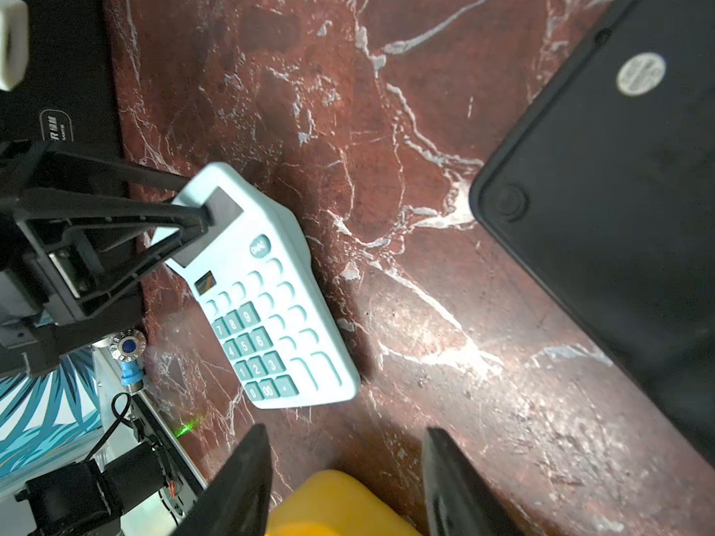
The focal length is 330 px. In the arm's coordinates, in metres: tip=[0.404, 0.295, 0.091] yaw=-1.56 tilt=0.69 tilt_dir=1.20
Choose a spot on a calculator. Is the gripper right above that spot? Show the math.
Calculator: at (268, 295)
Going straight down, the gripper lands at: (446, 343)
Offset right in the picture ≈ -0.097 m
Offset up in the picture ≈ 0.008 m
Picture right, in the arm's axes = (cos(yaw), sin(yaw)) = (cos(-1.56), sin(-1.56)) = (0.011, -1.000)
Picture up, in the arm's axes = (-sin(yaw), cos(yaw)) = (1.000, 0.011)
Move = offset right × picture right + offset up × picture up = -0.097 × (0.011, -1.000) + 0.008 × (1.000, 0.011) = (0.007, 0.097) m
Goal = tip + move = (0.404, 0.295) + (0.007, 0.097) = (0.411, 0.392) m
Length of the move = √(0.007² + 0.097²) = 0.097 m
Lined up (within 0.02 m)? 0.097 ≥ 0.02, so no
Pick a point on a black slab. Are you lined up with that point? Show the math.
Black slab: at (668, 222)
Going straight down, the gripper lands at: (446, 343)
Offset right in the picture ≈ 0.064 m
Offset up in the picture ≈ 0.060 m
Picture right, in the arm's axes = (cos(yaw), sin(yaw)) = (cos(-1.56), sin(-1.56)) = (0.011, -1.000)
Picture up, in the arm's axes = (-sin(yaw), cos(yaw)) = (1.000, 0.011)
Move = offset right × picture right + offset up × picture up = 0.064 × (0.011, -1.000) + 0.060 × (1.000, 0.011) = (0.061, -0.063) m
Goal = tip + move = (0.404, 0.295) + (0.061, -0.063) = (0.465, 0.232) m
Length of the move = √(0.061² + (-0.063)²) = 0.088 m
Lined up (within 0.02 m)? 0.088 ≥ 0.02, so no
